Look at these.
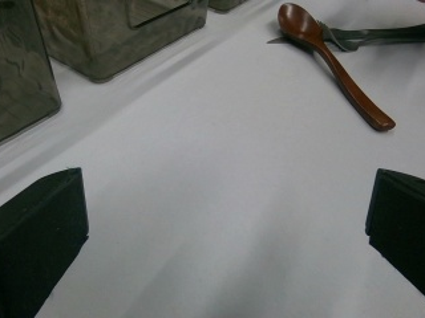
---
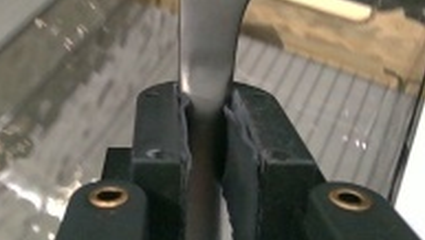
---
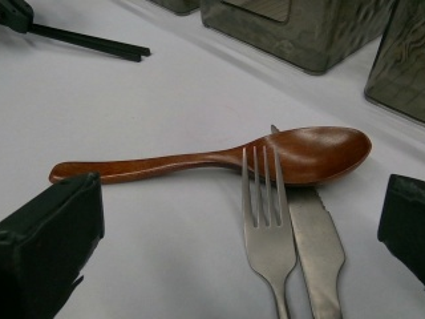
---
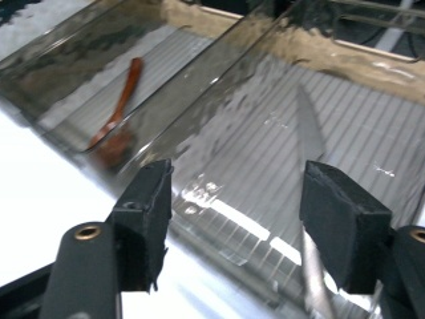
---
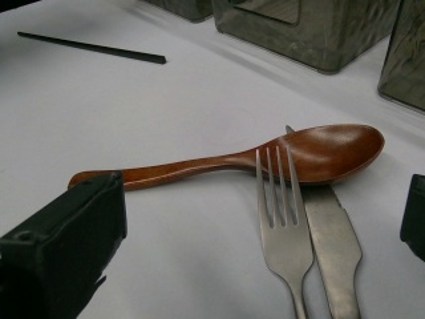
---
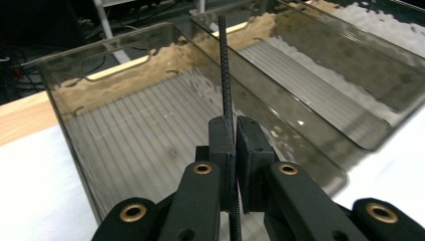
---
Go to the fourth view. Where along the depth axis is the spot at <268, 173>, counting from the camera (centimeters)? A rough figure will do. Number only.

26

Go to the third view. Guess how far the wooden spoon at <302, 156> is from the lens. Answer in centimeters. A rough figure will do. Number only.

15

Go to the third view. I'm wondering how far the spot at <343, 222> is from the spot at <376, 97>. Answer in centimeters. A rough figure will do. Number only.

10

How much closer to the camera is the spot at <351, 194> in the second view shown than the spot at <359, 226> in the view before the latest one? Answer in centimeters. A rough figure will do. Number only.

6

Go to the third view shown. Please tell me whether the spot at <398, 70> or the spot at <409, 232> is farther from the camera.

spot at <398, 70>

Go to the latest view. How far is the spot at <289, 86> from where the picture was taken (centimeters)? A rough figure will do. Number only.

32

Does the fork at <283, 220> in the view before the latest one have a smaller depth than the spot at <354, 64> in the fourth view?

yep

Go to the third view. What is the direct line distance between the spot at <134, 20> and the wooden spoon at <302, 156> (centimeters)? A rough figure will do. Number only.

27

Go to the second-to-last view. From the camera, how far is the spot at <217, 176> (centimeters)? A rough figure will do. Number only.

17

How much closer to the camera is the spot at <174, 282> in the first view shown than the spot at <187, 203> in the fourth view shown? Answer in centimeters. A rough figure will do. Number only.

12

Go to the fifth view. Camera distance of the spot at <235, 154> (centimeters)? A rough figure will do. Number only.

17

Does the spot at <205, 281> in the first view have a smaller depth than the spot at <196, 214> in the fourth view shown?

yep

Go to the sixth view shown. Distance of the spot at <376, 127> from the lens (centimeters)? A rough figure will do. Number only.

28

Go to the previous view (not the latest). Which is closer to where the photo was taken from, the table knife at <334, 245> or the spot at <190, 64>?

table knife at <334, 245>

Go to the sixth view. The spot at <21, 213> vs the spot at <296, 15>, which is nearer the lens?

spot at <21, 213>

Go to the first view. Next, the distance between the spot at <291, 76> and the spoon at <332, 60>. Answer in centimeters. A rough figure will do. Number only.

4

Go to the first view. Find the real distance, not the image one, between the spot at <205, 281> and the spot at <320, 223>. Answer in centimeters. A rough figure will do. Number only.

7

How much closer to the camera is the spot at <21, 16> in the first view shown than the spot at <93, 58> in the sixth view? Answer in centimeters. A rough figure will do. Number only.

11

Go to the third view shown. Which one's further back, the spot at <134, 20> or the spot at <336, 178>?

spot at <134, 20>

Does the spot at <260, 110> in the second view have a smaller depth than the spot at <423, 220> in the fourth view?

yep

